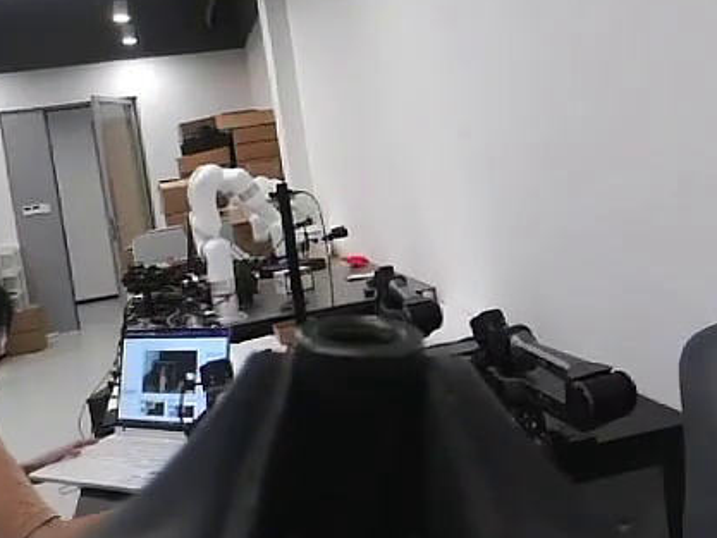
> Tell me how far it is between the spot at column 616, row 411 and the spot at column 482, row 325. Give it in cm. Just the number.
35.3
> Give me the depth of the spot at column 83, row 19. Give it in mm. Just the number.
7071
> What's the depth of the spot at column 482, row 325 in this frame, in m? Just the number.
1.661
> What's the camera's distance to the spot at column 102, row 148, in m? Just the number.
7.090
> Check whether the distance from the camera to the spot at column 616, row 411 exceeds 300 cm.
no
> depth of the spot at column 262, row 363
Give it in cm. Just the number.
11.1
